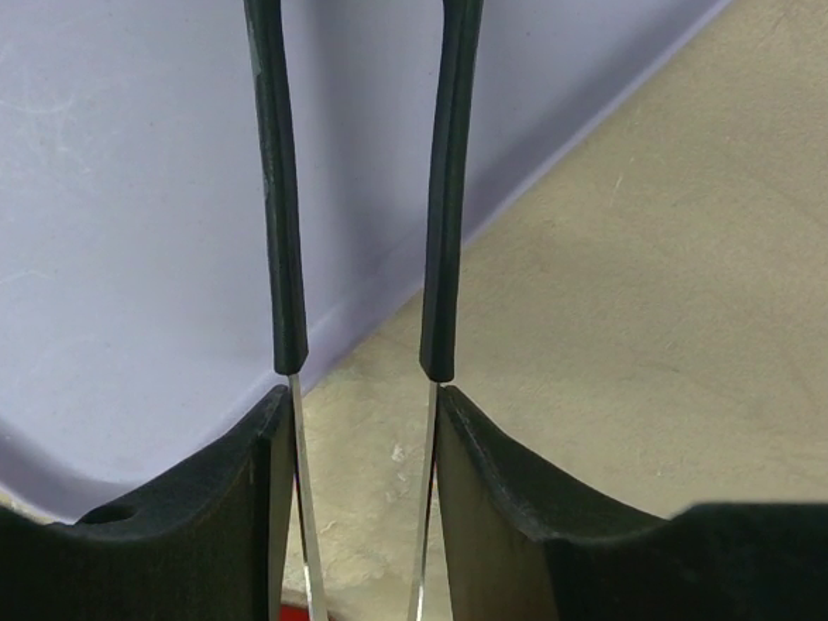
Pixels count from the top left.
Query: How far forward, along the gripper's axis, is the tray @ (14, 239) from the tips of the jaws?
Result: ~3.8 cm
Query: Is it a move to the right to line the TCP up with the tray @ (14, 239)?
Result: nope
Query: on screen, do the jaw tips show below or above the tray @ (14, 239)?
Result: below
